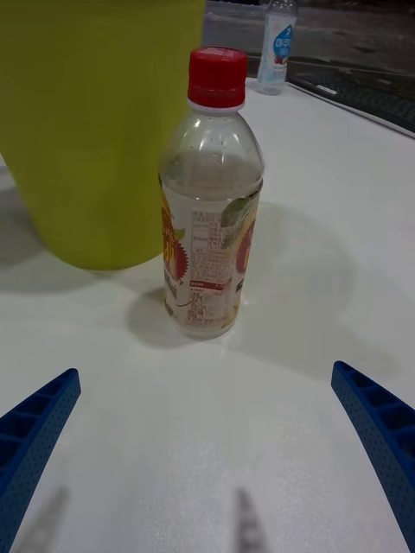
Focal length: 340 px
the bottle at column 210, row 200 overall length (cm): 20.2
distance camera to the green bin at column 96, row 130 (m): 0.245
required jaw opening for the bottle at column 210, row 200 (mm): 63
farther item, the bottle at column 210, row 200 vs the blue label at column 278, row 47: blue label
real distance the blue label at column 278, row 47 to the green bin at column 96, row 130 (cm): 63.9
